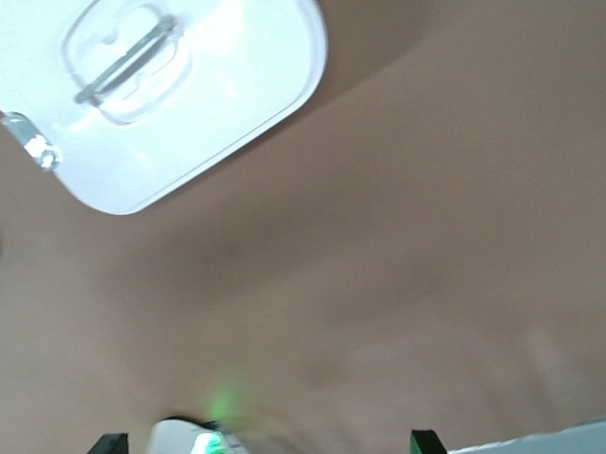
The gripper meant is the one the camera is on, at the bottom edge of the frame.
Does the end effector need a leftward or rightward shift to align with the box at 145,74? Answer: Left!
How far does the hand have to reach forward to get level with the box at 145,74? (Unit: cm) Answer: Around 30.3 centimetres to go.
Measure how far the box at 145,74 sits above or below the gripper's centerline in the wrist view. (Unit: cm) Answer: Around 20.5 centimetres up, I think.
